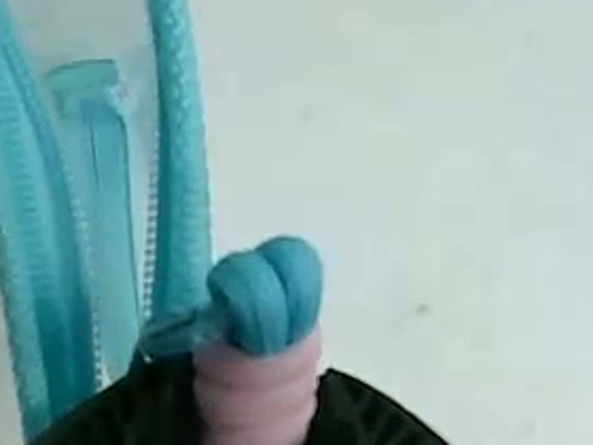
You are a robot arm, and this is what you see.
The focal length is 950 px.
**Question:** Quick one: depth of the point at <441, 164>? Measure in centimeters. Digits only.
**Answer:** 35.8

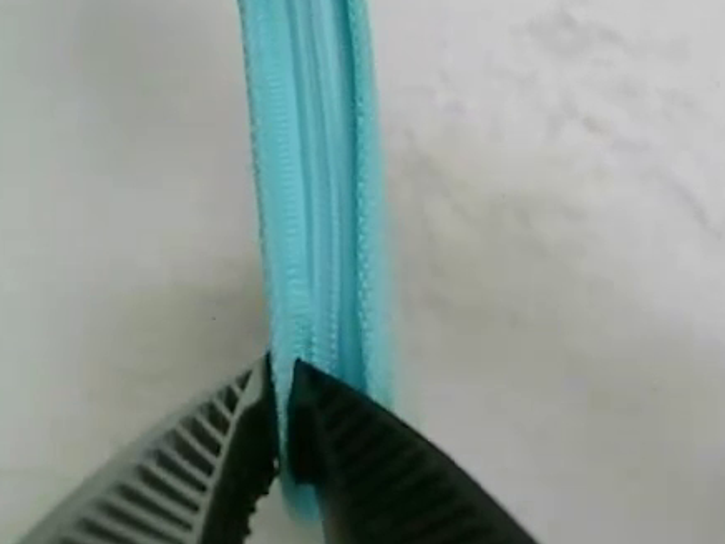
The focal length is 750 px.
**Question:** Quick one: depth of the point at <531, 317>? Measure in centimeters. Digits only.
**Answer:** 30.9

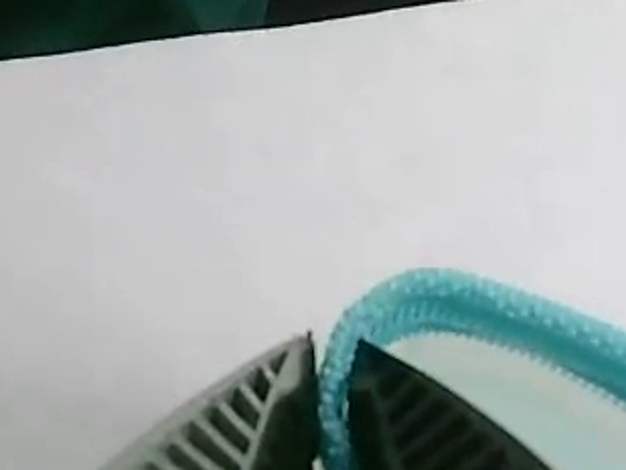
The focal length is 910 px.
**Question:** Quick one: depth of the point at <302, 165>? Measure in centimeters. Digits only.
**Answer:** 32.7

